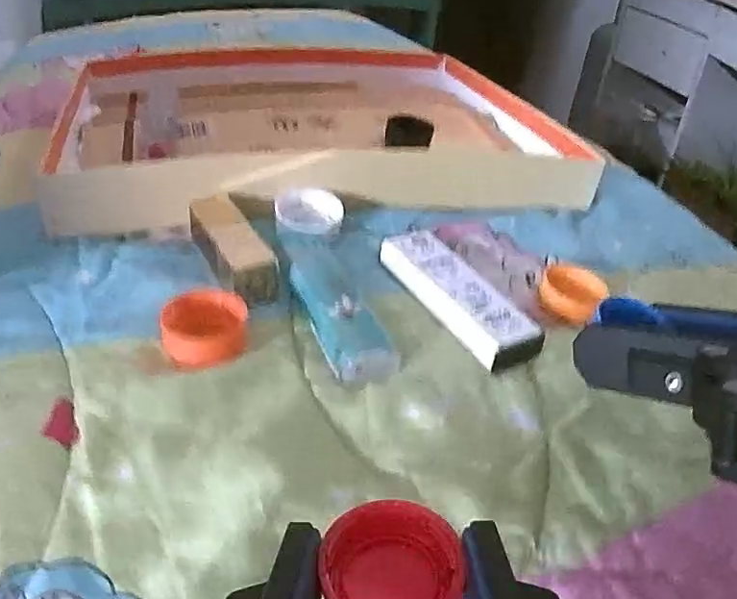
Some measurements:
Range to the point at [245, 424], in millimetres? 173mm
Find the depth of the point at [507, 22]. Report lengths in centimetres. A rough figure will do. 224cm
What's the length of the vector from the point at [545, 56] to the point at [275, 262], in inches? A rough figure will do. 101in
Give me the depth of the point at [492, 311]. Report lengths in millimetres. 220mm
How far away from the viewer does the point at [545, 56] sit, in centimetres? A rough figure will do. 240cm
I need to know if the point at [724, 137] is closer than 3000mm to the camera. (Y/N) Y
